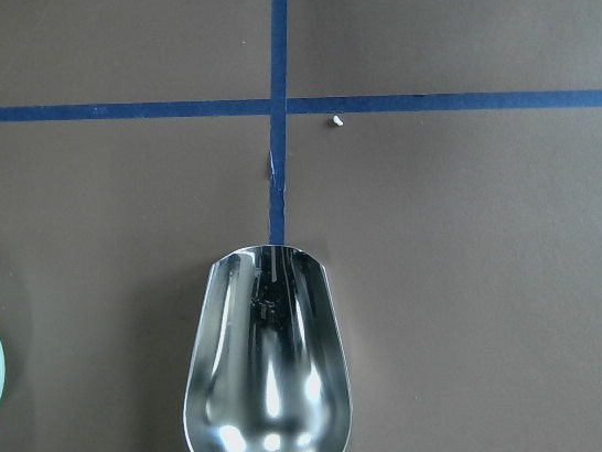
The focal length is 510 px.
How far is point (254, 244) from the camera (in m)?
0.333
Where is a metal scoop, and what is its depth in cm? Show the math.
Position in the image: (267, 411)
Edge pixels: (189, 377), (348, 388)
Apparent size = sqrt((348 - 189)^2 + (388 - 377)^2) = 159 px
Actual size: about 9.5 cm
Depth = focal length * actual size / apparent size = 510 * 9.5 / 159 = 30.5 cm
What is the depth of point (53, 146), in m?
0.347
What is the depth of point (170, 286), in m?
0.341
